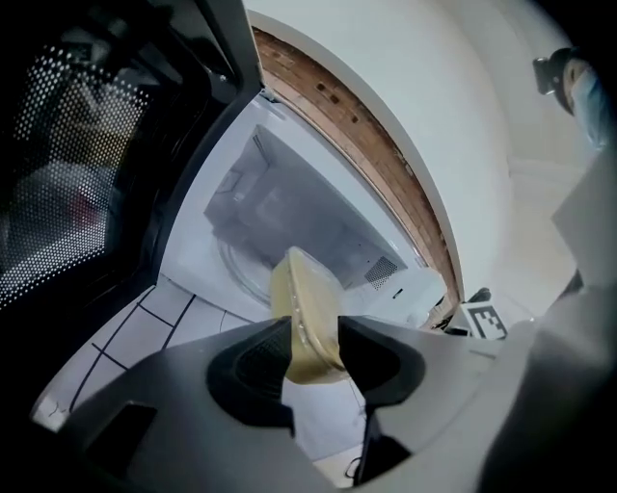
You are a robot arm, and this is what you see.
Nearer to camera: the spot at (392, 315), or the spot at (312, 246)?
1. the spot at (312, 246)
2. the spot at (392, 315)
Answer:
2.
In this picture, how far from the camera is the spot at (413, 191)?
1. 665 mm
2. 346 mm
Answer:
1.
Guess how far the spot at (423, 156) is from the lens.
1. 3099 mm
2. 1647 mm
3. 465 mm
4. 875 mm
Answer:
3.
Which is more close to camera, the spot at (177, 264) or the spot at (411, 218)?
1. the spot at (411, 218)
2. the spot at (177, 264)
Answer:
2.
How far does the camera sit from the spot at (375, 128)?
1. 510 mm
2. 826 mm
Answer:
1.
